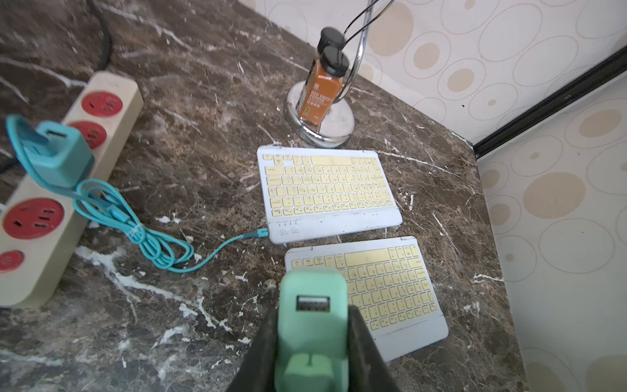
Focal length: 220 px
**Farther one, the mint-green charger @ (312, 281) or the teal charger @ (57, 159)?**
The teal charger is farther.

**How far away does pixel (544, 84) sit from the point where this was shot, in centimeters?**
Roughly 52.6 cm from the viewpoint.

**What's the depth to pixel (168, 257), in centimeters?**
It's about 24.1 cm away.

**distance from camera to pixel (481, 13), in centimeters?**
It's about 45.9 cm away.

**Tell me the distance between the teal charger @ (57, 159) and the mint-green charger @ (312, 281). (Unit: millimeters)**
Roughly 238 mm in a straight line.

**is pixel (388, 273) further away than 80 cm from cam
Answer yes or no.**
No.

